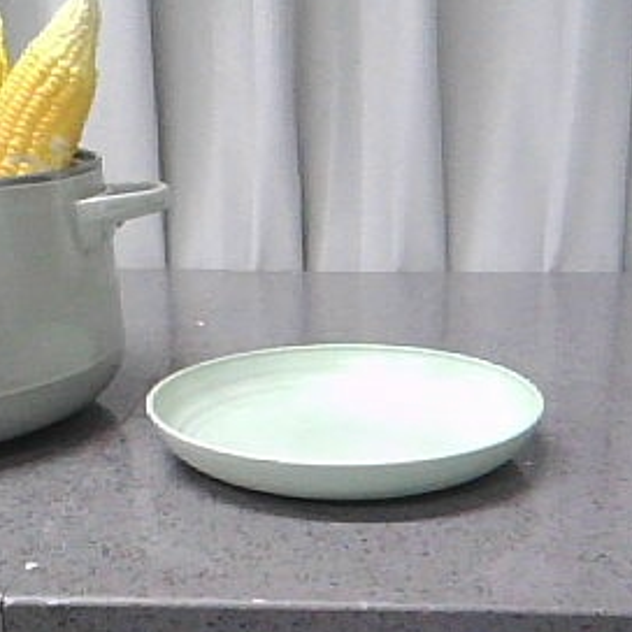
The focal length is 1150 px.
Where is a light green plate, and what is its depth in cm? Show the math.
Position in the image: (305, 419)
Opposite edges: (154, 421), (535, 421)
Size in the image = 535 − 154 = 381 px
Physical size ≈ 18.7 cm
Depth = focal length × physical size ÷ size in the image = 1150 × 18.7 ÷ 381 = 56.4 cm
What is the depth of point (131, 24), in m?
0.959
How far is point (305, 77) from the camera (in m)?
0.985
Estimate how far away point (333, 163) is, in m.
1.016
